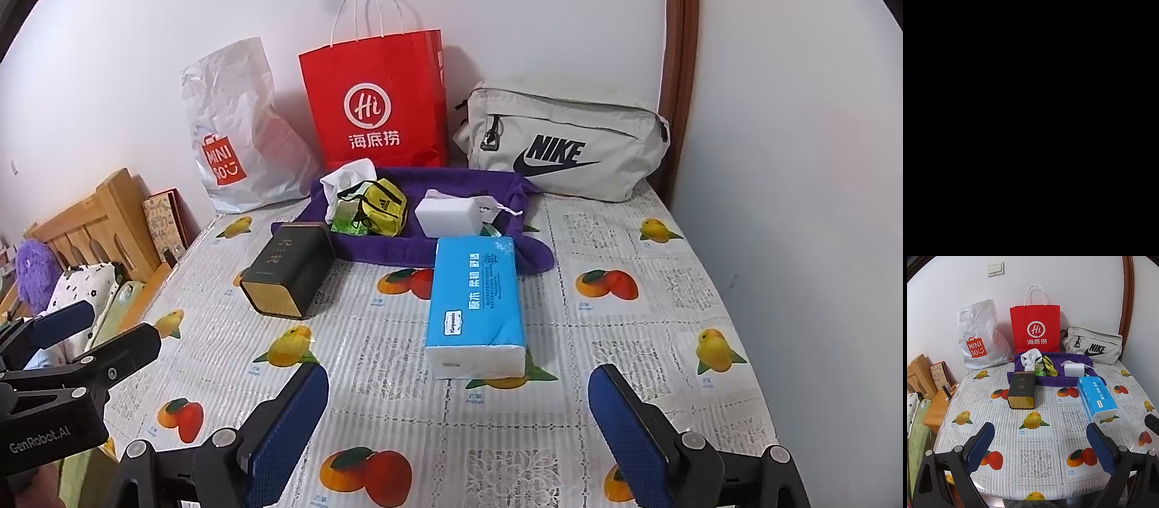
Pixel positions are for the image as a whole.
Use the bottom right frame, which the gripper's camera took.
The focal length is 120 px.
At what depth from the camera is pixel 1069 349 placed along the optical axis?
59.6 cm

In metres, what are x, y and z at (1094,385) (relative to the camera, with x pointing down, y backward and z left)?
(0.008, -0.358, -0.203)

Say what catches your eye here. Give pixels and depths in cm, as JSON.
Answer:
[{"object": "red paper bag", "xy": [1035, 329], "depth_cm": 52.6}, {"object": "white Miniso bag", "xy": [978, 337], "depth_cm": 44.4}, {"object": "purple towel", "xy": [1058, 379], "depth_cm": 43.3}, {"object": "grey Nike bag", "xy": [1092, 345], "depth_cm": 53.6}, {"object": "yellow pouch", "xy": [1049, 368], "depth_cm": 44.8}, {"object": "white block", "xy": [1073, 370], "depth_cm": 45.0}]

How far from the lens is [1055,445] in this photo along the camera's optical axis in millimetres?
275

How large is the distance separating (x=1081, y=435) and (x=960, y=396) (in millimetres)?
479

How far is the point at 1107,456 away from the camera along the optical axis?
0.059m

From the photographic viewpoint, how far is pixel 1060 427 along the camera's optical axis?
316 mm

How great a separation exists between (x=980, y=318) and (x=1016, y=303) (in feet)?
0.802

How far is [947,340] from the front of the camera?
0.609 m

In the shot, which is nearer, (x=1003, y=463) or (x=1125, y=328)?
(x=1003, y=463)

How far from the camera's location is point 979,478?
0.205 meters

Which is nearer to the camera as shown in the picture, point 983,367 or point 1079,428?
point 1079,428

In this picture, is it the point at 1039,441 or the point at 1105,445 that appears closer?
the point at 1105,445

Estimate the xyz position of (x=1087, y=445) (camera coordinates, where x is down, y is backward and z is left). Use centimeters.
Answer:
(17.1, -26.2, -14.5)

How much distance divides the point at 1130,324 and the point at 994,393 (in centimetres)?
92.5

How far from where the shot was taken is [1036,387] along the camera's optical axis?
452mm

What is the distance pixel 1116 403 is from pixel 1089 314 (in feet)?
1.783

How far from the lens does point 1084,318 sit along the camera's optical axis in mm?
600
